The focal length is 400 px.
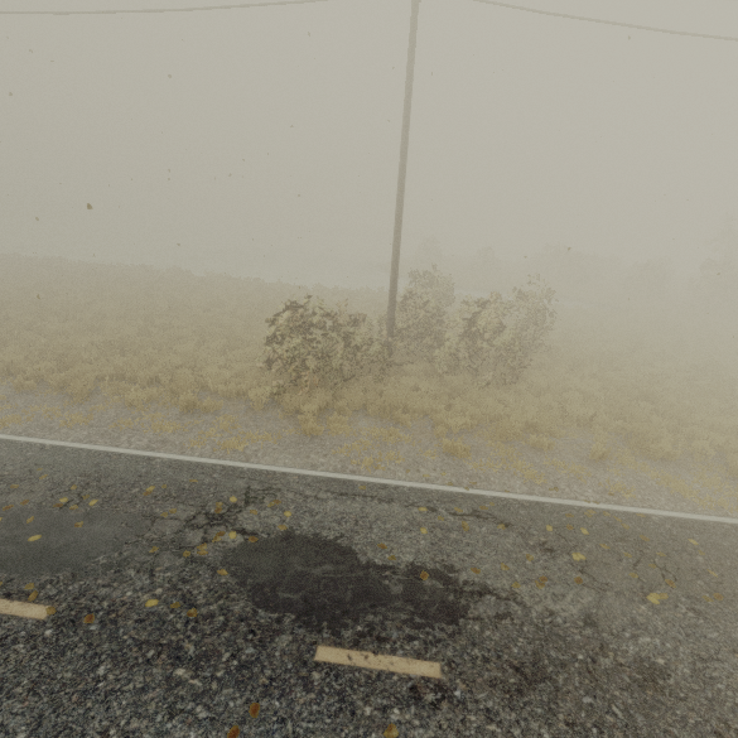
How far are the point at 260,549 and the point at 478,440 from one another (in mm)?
5978

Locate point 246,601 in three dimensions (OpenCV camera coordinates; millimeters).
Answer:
(-1661, 3170, 5461)

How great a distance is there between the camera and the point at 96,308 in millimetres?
18132

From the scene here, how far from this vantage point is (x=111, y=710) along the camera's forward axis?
13.9 feet

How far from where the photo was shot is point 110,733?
13.3 feet

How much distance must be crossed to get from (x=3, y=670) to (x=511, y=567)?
6.58 m

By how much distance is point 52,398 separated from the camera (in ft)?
36.4

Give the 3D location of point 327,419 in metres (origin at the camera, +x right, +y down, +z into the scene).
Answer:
(-1.06, 1.31, 10.40)

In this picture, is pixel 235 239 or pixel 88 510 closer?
pixel 88 510

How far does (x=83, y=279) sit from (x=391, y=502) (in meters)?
25.1

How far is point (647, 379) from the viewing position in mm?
13989

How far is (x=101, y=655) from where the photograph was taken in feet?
15.6

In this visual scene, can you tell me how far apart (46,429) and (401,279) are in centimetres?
2692

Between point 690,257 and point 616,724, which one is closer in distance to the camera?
point 616,724

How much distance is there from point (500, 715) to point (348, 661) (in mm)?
1772

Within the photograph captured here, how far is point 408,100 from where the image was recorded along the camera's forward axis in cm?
1270

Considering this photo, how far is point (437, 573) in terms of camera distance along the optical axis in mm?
6021

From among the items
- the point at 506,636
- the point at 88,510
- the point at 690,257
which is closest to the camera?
the point at 506,636

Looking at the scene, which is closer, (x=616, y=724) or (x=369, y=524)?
(x=616, y=724)

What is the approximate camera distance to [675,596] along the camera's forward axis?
229 inches

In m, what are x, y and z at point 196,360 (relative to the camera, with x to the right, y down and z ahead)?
(-5.74, -0.28, 13.62)

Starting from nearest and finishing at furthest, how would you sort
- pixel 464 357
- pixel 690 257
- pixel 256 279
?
pixel 464 357 < pixel 256 279 < pixel 690 257
